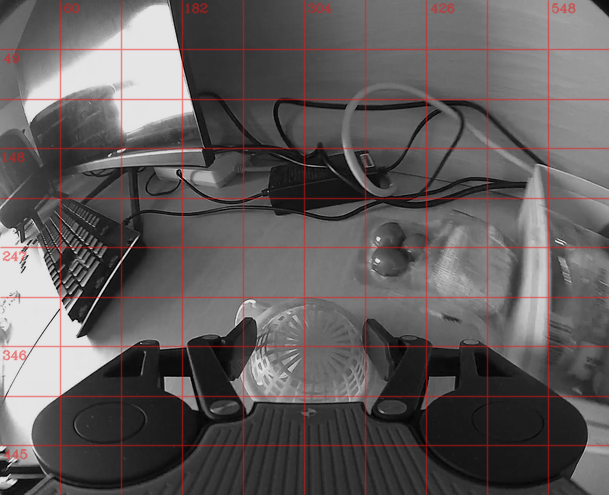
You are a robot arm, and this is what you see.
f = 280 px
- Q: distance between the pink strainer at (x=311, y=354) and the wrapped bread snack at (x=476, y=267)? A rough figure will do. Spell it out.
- twelve centimetres
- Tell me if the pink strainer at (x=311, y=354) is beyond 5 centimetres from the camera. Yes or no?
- yes
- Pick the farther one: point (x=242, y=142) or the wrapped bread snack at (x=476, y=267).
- point (x=242, y=142)
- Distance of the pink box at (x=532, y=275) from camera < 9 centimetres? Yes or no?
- no
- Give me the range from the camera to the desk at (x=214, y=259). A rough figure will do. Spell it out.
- twenty-six centimetres
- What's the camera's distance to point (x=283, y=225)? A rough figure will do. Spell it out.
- twenty-seven centimetres
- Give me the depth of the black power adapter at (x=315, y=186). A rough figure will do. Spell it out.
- twenty-six centimetres
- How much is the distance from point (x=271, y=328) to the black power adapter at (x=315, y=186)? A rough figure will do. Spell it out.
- seventeen centimetres
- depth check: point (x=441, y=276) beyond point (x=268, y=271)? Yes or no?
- no
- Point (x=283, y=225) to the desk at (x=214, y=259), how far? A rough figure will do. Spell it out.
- seven centimetres
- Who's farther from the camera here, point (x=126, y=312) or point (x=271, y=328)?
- point (x=126, y=312)
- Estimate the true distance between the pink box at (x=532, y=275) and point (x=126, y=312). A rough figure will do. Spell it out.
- thirty-three centimetres
